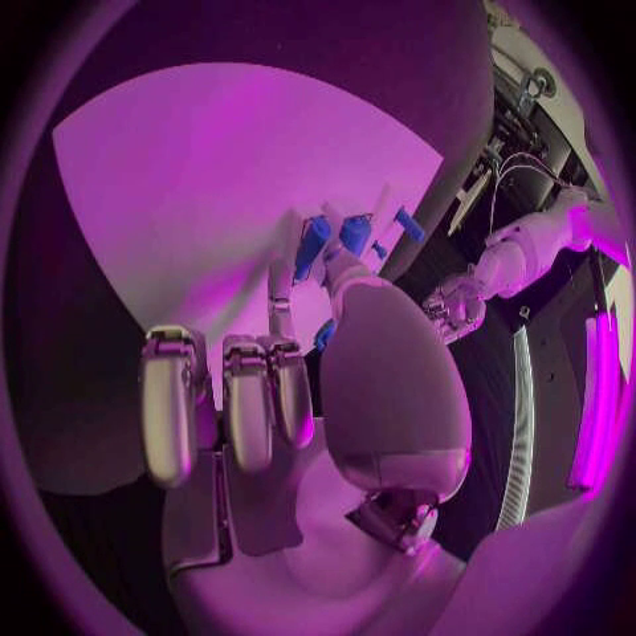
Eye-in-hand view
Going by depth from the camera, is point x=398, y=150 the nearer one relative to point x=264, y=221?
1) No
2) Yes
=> 1
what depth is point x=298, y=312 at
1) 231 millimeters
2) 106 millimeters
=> 1
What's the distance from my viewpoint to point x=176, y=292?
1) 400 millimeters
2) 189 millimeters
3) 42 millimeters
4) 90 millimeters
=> 4
